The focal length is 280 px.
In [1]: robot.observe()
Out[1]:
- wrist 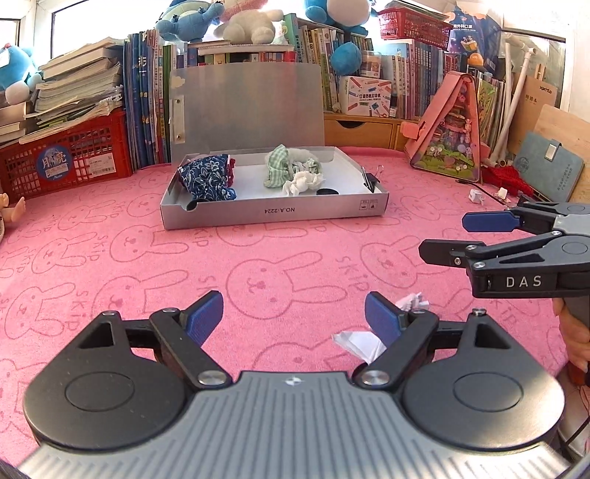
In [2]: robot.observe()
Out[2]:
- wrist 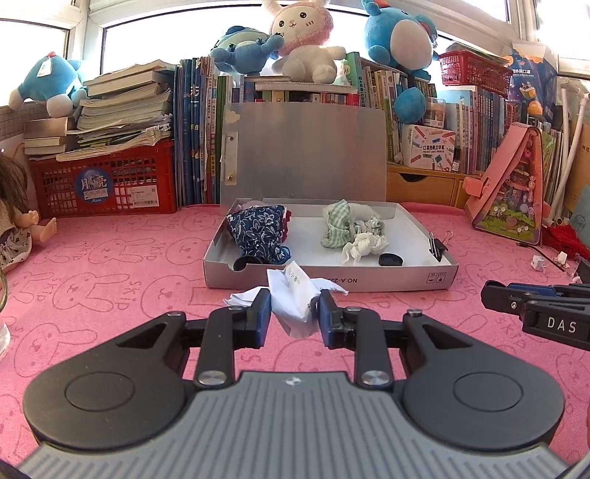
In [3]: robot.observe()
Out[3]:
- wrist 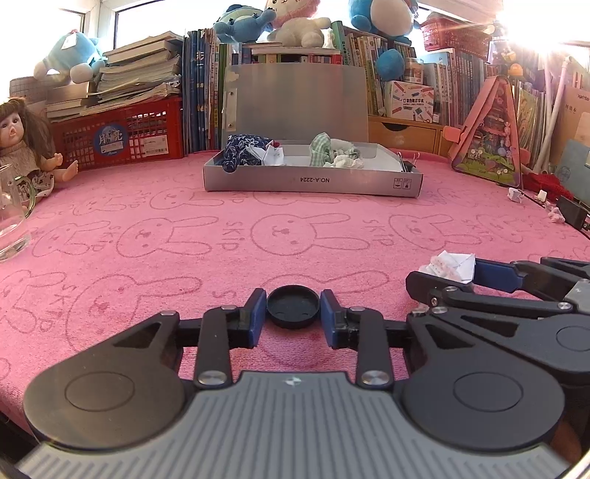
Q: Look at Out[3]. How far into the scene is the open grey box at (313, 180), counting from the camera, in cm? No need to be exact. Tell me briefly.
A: Close to 34 cm.
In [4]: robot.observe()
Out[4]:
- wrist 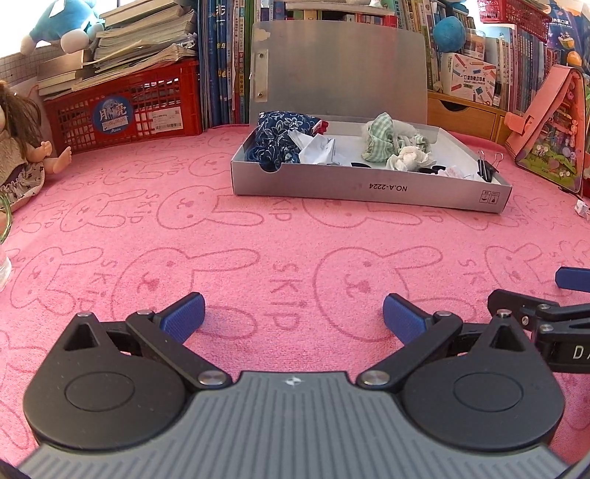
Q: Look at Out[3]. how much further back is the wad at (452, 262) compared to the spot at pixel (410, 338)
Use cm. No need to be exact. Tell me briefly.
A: 8 cm.
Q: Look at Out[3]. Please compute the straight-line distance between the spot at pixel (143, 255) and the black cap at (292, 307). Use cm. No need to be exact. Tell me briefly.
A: Looks like 14 cm.
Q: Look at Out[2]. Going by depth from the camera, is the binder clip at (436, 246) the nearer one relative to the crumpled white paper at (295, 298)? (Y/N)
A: N
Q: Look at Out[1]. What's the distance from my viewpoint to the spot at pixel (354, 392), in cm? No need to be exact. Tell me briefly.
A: 5 cm from the camera.
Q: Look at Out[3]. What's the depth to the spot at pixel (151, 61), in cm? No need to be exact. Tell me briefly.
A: Roughly 44 cm from the viewpoint.
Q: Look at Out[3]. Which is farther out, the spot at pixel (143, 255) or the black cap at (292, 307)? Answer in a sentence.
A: It's the spot at pixel (143, 255).
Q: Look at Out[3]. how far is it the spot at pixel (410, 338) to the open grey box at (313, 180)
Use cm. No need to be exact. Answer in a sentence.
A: My estimate is 27 cm.
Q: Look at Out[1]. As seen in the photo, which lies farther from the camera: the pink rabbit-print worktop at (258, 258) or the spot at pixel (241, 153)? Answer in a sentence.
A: My answer is the spot at pixel (241, 153).
